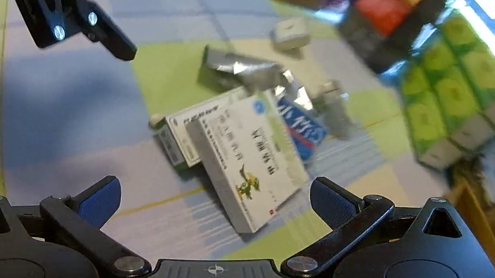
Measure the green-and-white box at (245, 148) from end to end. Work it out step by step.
Physical size: about 11.5 cm
Opposite edges: (227, 106), (274, 213)
Apparent size = sqrt((274 - 227)^2 + (213 - 106)^2) = 117 px
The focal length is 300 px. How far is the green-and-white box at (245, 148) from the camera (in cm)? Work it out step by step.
Depth = focal length * physical size / apparent size = 300 * 11.5 / 117 = 29.5 cm
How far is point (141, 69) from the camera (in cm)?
36.3
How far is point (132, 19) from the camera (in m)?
0.416
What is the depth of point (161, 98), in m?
0.345
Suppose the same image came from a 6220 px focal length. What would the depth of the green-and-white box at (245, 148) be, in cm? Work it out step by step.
Depth = focal length * physical size / apparent size = 6220 * 11.5 / 117 = 611.4 cm
